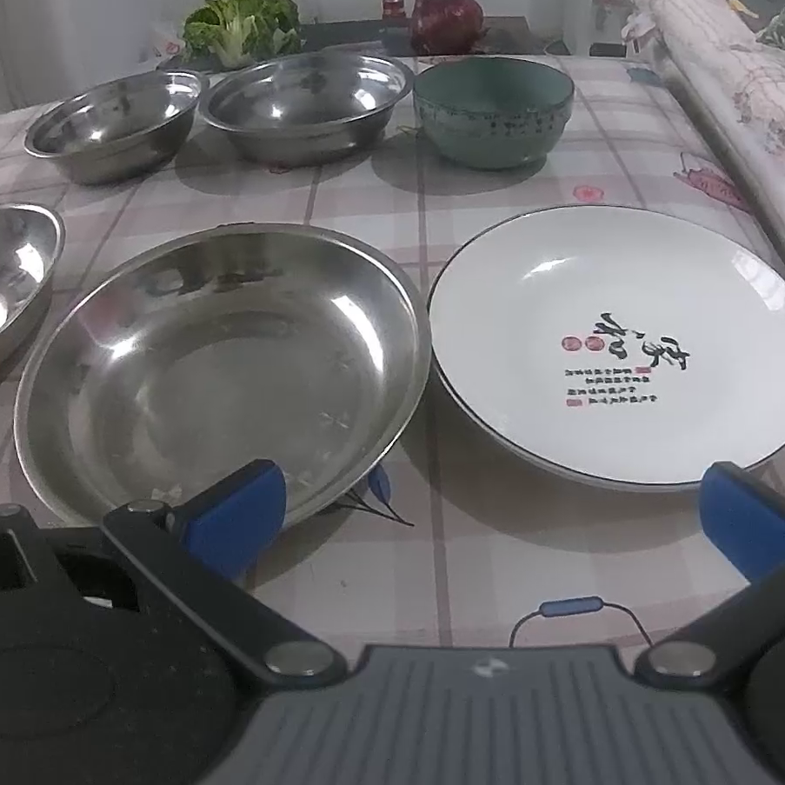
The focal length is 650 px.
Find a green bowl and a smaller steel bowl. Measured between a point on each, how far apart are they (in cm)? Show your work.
Green bowl: at (492, 112), depth ≈ 39.7 cm
Smaller steel bowl: at (140, 140), depth ≈ 42.2 cm
Offset in the image plane ≈ 26.1 cm
Depth offset = 42.2 - 39.7 = 2.5 cm
Total distance = sqrt(offset in the image plane^2 + depth offset^2) = sqrt(26.1^2 + 2.5^2) = 26.2 cm
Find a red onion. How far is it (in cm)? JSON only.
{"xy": [449, 23], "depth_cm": 73.8}
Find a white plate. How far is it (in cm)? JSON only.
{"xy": [622, 348], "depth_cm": 30.7}
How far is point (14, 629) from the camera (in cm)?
4.9
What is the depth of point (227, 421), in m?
0.275
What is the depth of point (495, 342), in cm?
30.1
